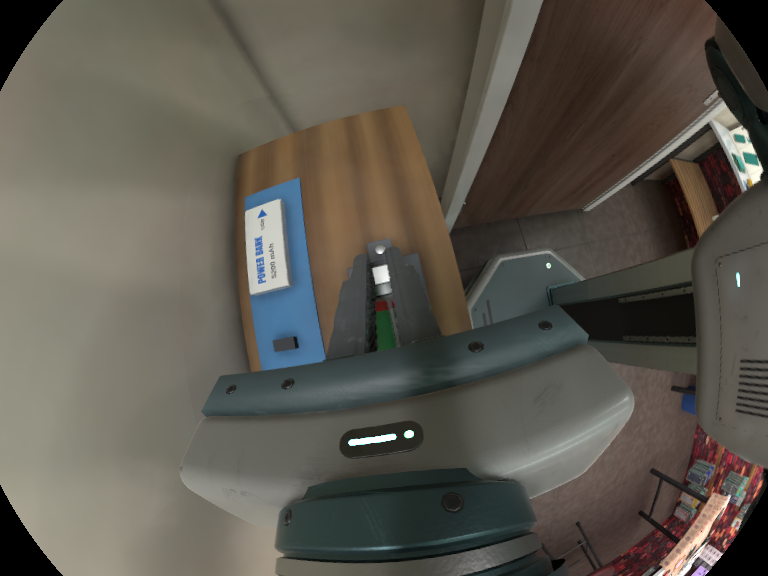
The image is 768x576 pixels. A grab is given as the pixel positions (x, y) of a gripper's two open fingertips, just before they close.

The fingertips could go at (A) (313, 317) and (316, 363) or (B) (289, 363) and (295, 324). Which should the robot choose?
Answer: B

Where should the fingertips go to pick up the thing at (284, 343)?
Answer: [[284, 326], [290, 360]]

